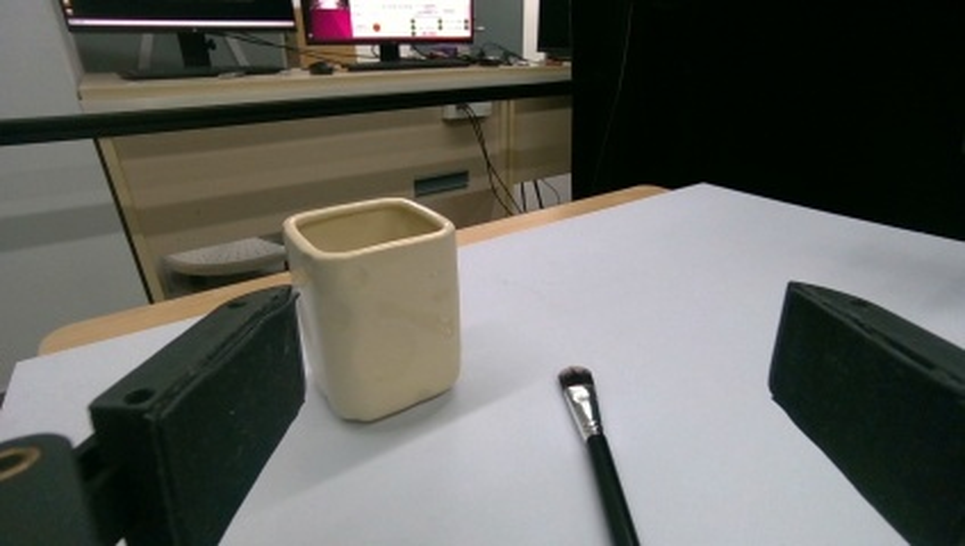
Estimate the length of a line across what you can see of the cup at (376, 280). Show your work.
Physical size ≈ 12.7 cm
Endpoints: (364, 203), (398, 410)
Apparent size = sqrt((398 - 364)^2 + (410 - 203)^2) = 210 px
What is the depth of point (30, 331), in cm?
115.4
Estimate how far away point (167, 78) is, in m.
1.30
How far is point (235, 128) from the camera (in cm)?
126.8
